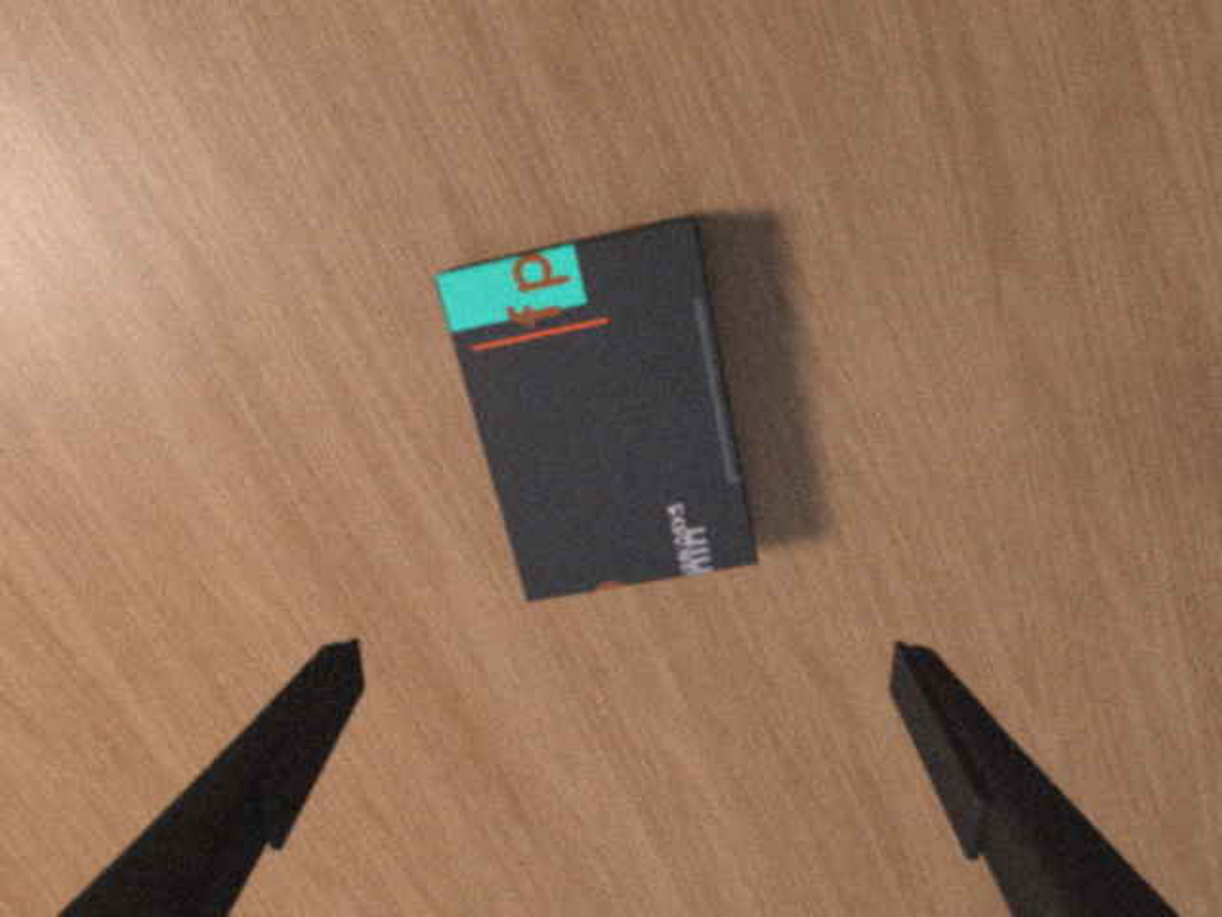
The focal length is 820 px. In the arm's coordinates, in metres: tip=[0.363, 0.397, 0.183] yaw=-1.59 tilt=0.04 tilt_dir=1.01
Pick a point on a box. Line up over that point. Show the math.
Box: at (604, 407)
Going straight down, the gripper lands at: (646, 422)
Offset right in the image ≈ -0.010 m
Offset up in the image ≈ 0.004 m
Image right, in the arm's axes = (cos(yaw), sin(yaw)) = (cos(-1.59), sin(-1.59)) = (-0.019, -1.000)
Image up, in the arm's axes = (-sin(yaw), cos(yaw)) = (1.000, -0.019)
Move = offset right · image right + offset up · image up = -0.010 · (-0.019, -1.000) + 0.004 · (1.000, -0.019) = (0.004, 0.010) m
Goal = tip + move = (0.363, 0.397) + (0.004, 0.010) = (0.367, 0.407) m
Distance to move = √(0.004² + 0.010²) = 0.011 m
Already lined up (within 0.02 m)? 0.011 < 0.02, so yes
